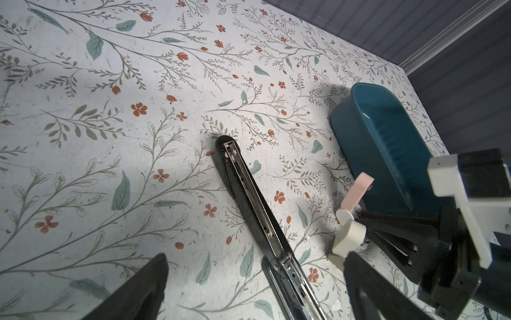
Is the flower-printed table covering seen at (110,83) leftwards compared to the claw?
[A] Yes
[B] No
[A]
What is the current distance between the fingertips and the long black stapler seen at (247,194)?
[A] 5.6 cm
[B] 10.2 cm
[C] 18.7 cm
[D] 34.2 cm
[B]
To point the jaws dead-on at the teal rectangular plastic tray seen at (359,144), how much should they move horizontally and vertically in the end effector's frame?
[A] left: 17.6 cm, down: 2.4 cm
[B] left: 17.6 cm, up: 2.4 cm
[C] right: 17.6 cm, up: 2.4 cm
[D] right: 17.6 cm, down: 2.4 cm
[D]
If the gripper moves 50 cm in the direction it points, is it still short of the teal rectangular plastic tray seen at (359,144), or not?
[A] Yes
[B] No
[B]
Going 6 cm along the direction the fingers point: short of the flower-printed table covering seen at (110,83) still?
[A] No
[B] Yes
[B]
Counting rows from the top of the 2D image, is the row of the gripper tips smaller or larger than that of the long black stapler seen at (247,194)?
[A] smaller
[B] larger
[B]
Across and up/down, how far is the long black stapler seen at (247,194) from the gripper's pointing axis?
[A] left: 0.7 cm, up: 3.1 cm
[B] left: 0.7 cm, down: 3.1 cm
[B]
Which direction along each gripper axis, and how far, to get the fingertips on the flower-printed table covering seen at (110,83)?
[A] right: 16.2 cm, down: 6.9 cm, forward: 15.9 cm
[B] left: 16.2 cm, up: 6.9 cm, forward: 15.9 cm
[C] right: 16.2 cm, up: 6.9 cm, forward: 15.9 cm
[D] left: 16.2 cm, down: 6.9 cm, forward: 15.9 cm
[B]
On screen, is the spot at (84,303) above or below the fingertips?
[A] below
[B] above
[A]
